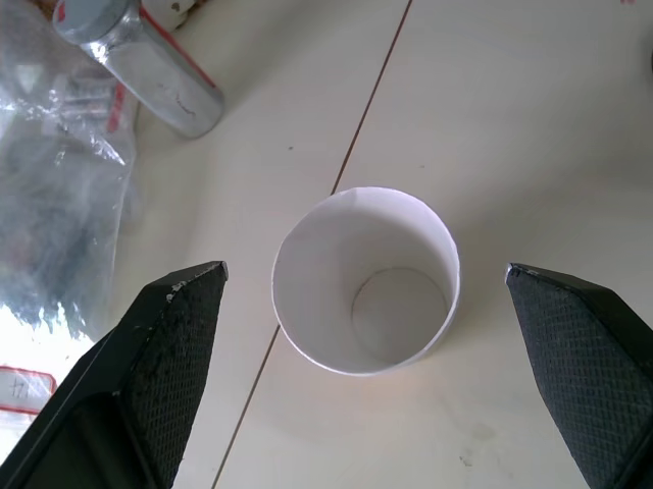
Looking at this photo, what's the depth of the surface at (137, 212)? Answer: Looks like 32.0 cm.
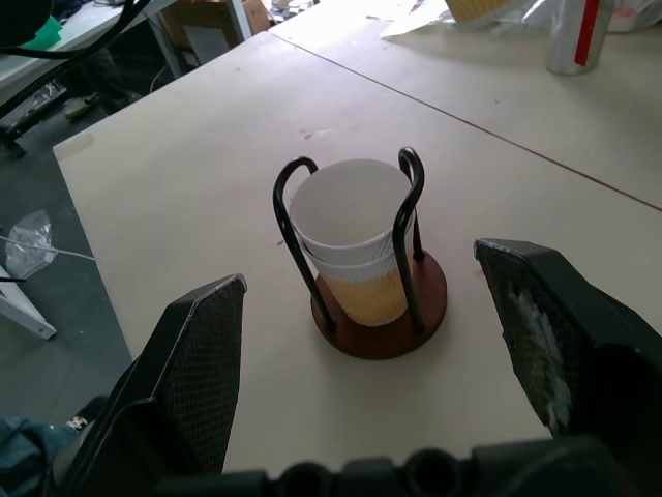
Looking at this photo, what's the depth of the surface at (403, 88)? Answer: Looks like 50.0 cm.
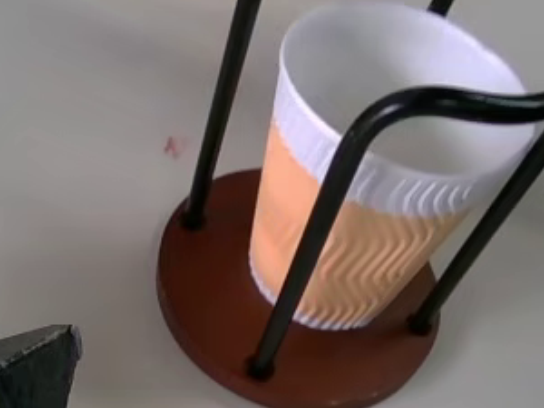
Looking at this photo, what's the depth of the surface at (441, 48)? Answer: Looks like 22.7 cm.
